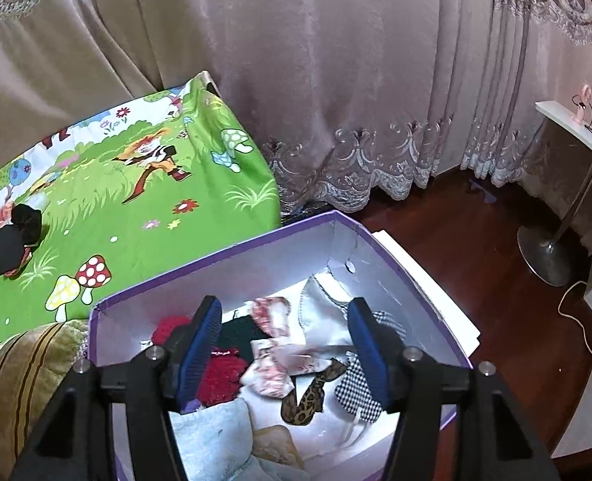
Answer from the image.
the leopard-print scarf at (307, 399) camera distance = 246mm
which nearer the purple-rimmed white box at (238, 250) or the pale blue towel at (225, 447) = The pale blue towel
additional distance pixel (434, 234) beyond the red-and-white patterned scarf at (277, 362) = 849mm
